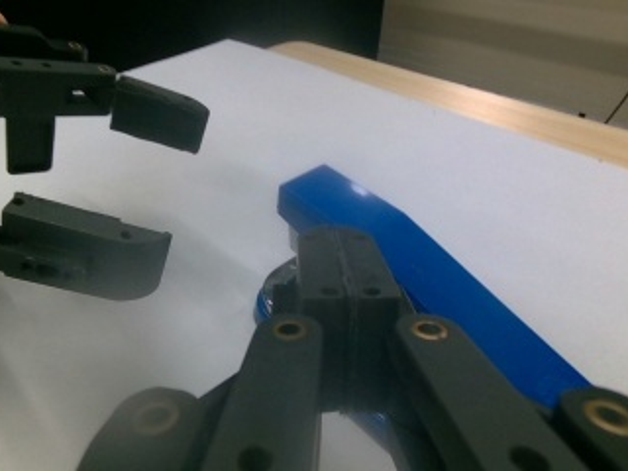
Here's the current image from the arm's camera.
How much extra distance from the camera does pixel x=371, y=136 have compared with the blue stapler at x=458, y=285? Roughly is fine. 169 mm
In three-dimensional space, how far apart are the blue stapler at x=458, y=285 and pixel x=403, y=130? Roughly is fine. 196 mm
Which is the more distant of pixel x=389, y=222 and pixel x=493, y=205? pixel x=493, y=205
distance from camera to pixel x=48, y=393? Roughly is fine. 155 mm
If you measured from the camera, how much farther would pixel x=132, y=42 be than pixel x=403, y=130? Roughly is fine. 416 mm
